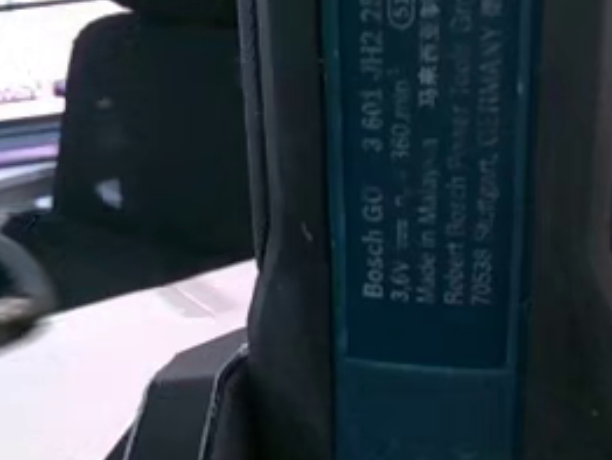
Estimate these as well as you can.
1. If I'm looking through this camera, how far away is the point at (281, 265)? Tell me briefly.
0.075 m or so.
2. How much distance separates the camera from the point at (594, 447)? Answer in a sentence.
The point at (594, 447) sits about 0.072 m away.
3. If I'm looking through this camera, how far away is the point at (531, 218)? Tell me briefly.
Approximately 0.066 m.
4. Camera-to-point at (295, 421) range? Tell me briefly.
0.078 m.
